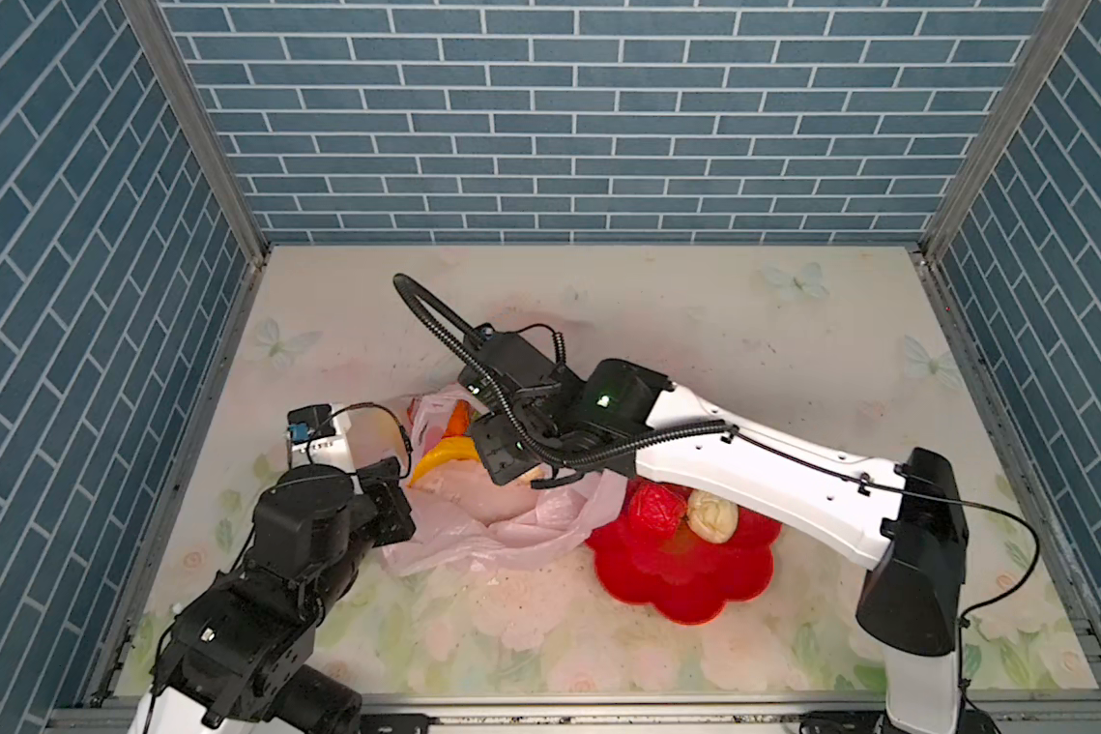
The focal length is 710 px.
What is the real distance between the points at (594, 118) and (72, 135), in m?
0.666
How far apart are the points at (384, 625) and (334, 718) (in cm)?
18.7
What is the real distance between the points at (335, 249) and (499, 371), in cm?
76.6
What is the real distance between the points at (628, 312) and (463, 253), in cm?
31.3
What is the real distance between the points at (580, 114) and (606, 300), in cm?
29.6
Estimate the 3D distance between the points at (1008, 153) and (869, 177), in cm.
19.6
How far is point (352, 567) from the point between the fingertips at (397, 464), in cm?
16.0
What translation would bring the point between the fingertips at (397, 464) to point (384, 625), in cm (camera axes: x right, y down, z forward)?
-3.8, 20.8, 9.0
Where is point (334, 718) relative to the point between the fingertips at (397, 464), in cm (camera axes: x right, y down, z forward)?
-3.4, 21.0, -9.7
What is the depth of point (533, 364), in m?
0.582
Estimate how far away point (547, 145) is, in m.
1.113
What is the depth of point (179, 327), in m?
1.035
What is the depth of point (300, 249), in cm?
123.7
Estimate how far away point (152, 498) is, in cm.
97.8
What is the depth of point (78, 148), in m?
0.822
